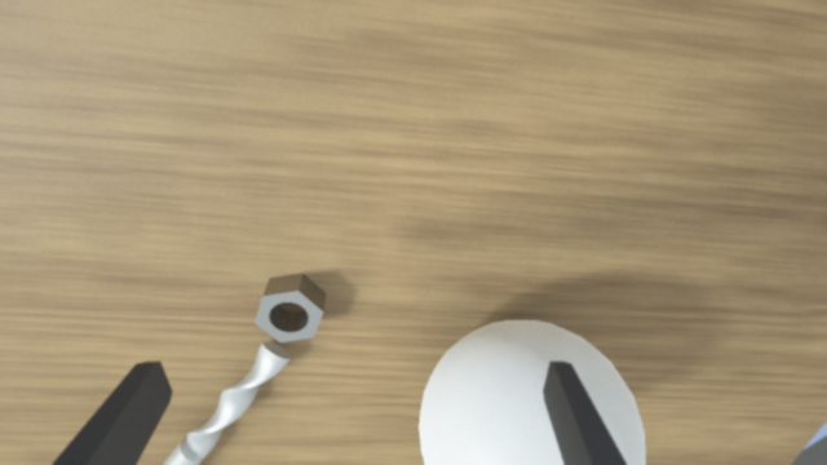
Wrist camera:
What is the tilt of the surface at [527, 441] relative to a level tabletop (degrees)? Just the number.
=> 50
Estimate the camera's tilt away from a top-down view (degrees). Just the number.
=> 29
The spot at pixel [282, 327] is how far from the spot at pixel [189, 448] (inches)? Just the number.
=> 3
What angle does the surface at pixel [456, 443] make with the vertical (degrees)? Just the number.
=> 26
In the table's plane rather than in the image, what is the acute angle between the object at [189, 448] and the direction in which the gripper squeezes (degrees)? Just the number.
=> 52
